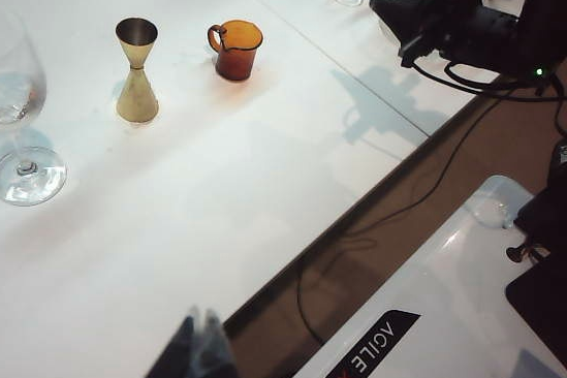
Operator: How long is the cup near (240, 36) physically?
A) 4 cm
B) 8 cm
Robot: B
Operator: Let's figure out how wide the cup near (240, 36) is.
A) 6 cm
B) 3 cm
Robot: A
Operator: How far do you reckon the cup near (240, 36) is from the jigger near (136, 32)?
A) 11 cm
B) 17 cm
C) 26 cm
Robot: B
